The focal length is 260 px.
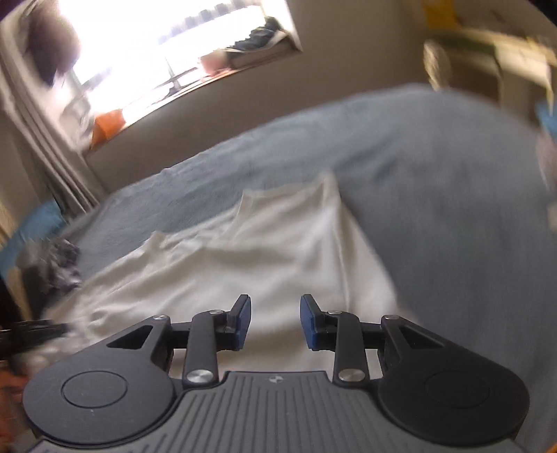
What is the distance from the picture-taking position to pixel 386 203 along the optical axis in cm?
29.8

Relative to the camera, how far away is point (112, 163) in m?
1.253

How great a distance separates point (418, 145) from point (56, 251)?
85.0cm

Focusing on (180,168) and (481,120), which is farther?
(180,168)

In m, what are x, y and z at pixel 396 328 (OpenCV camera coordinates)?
(0.042, 0.031, 0.082)

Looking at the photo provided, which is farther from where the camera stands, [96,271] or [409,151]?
[96,271]

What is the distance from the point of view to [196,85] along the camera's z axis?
47.47 inches

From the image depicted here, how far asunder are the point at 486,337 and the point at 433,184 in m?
0.210

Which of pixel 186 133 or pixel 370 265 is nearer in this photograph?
pixel 370 265

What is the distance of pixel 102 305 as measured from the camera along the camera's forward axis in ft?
1.092

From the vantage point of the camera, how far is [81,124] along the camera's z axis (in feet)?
4.400

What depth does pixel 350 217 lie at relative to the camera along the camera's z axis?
0.293 meters

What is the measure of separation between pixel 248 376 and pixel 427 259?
0.230 metres

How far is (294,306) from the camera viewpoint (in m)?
0.231

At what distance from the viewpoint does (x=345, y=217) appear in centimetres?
28.9

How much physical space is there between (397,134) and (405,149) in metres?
0.060

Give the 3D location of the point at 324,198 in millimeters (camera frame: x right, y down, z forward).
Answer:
(60, -54, 317)

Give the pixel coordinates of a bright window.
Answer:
(167, 45)
